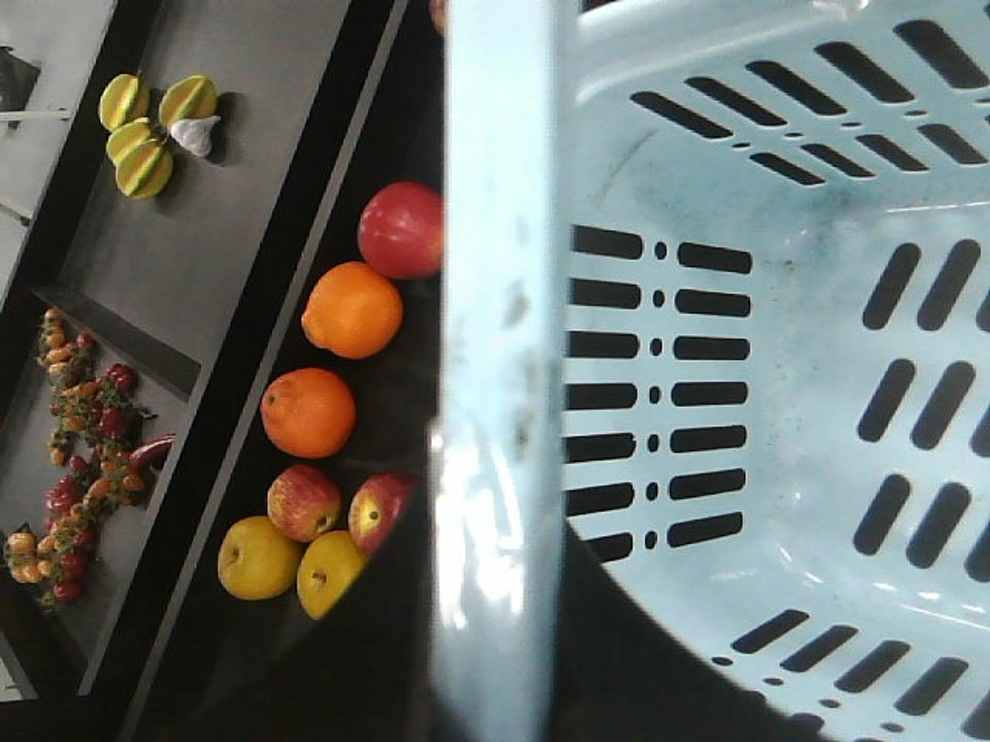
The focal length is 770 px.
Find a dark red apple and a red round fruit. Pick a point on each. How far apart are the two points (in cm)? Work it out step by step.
Dark red apple: at (303, 495), depth ≈ 72.6 cm
Red round fruit: at (399, 228), depth ≈ 69.1 cm
Difference in the image plane ≈ 26.5 cm
Depth difference = 72.6 − 69.1 = 3.5 cm
Total distance = √(difference in the image plane² + depth difference²) = √(26.5² + 3.5²) = 26.7 cm
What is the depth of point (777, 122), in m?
0.24
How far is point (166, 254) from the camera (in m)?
1.13
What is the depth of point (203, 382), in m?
0.85
